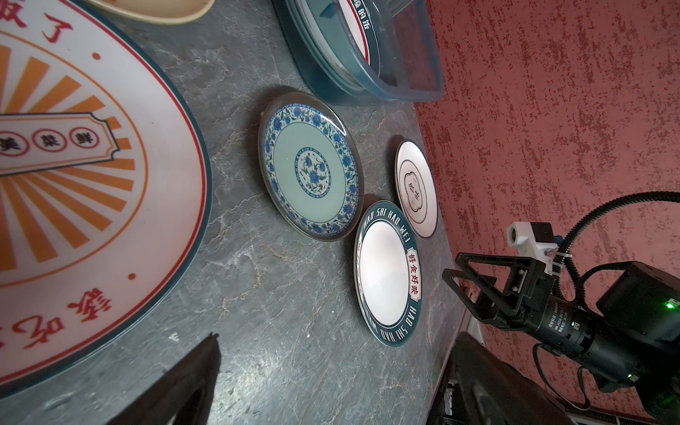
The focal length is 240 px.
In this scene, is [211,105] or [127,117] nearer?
[127,117]

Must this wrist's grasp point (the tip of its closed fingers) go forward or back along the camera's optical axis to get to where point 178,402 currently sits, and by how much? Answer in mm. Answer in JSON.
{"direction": "back", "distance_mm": 23}

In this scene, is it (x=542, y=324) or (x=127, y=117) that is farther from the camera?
(x=542, y=324)

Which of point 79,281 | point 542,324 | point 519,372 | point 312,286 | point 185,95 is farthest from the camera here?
point 519,372

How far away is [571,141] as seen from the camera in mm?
483

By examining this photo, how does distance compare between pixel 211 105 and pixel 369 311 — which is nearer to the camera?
pixel 211 105

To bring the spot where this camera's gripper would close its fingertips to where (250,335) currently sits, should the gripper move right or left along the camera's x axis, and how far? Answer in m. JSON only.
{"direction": "left", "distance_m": 0.067}

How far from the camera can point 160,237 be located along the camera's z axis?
14.5cm

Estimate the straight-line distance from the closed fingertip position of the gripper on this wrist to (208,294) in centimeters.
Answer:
11.8

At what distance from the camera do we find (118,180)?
0.140m

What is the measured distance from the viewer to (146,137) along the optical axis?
0.152 meters

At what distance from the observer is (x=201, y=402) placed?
0.270ft

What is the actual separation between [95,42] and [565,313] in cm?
47.0

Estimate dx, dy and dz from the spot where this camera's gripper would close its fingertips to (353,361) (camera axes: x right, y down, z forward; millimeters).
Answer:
(19, 107, 175)

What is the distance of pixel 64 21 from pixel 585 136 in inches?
28.46

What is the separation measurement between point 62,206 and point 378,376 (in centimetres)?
32.3

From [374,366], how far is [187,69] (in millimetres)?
343

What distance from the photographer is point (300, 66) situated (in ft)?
0.916

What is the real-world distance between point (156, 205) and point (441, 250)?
532 millimetres

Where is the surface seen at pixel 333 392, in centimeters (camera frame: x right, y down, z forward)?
(-0.4, 16.9, 23.8)

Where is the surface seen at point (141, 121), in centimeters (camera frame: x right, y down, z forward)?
(-12.4, -5.3, 15.1)

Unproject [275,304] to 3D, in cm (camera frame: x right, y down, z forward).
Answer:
(-5.4, 7.6, 20.7)

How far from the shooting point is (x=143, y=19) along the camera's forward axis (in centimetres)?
15.3

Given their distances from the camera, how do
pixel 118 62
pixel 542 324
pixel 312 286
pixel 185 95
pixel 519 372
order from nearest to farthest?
pixel 118 62 < pixel 185 95 < pixel 312 286 < pixel 542 324 < pixel 519 372

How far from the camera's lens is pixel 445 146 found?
2.050ft

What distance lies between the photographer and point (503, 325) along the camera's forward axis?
31.1cm

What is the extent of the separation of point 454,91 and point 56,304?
2.320ft
